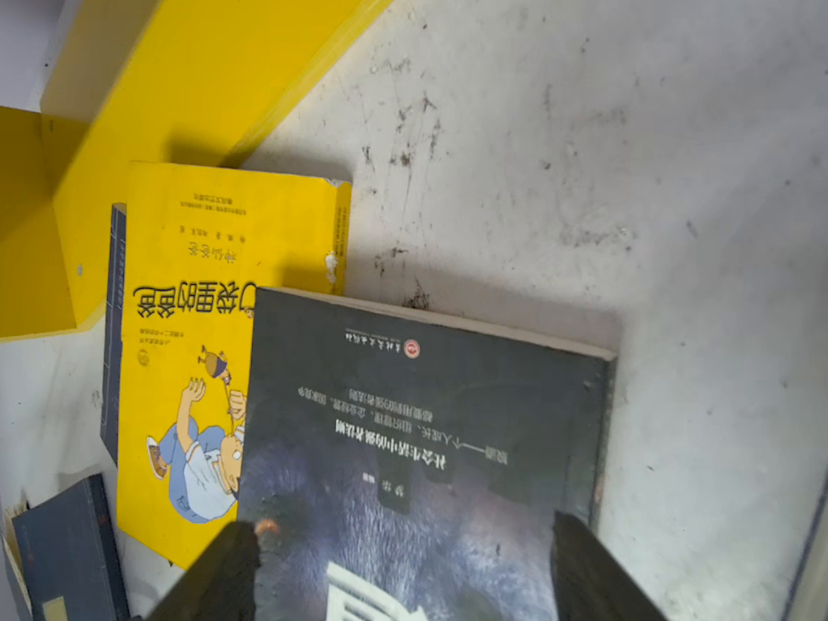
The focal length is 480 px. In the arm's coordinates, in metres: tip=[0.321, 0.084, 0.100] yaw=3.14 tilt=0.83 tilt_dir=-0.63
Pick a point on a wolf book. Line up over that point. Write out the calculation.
Wolf book: pixel (425, 433)
Going straight down, the gripper lands at: (541, 441)
Gap right in the picture ≈ -0.041 m
Gap up in the picture ≈ -0.005 m
Picture right, in the arm's axes = (cos(yaw), sin(yaw)) = (cos(3.14), sin(3.14)) = (-1.000, 0.002)
Picture up, in the arm's axes = (-sin(yaw), cos(yaw)) = (-0.002, -1.000)
Move = gap right · picture right + gap up · picture up = -0.041 · (-1.000, 0.002) + (-0.005) · (-0.002, -1.000) = (0.041, 0.005) m
Target = tip + move = (0.321, 0.084) + (0.041, 0.005) = (0.362, 0.089) m
Length of the move = √(0.041² + 0.005²) = 0.041 m
Lined up to begin with (within 0.02 m)? 0.041 ≥ 0.02, so no
